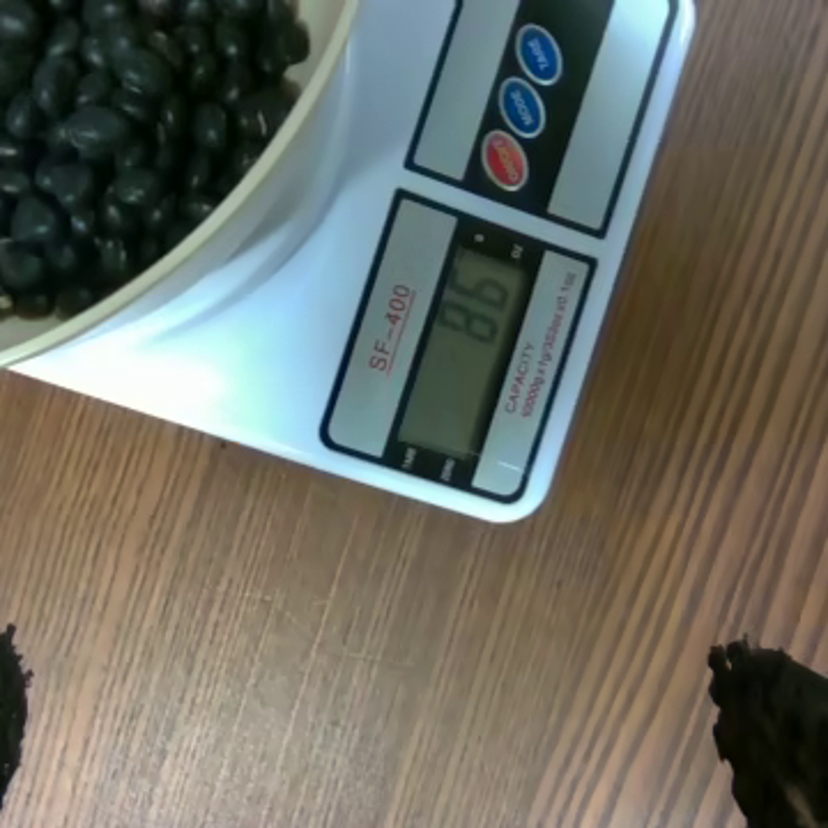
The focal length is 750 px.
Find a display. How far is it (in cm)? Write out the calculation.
Location: (481, 307)
Edges: (435, 452), (494, 258)
Size in the image = √((494 - 435)² + (452 - 258)²) = 203 px
Physical size ≈ 5.2 cm
Distance = focal length × physical size / size in the image = 750 × 5.2 / 203 = 19.2 cm
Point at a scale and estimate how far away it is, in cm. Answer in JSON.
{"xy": [373, 353], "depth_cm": 18.9}
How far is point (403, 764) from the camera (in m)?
0.212
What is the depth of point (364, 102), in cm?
18.6
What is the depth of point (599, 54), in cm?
19.1
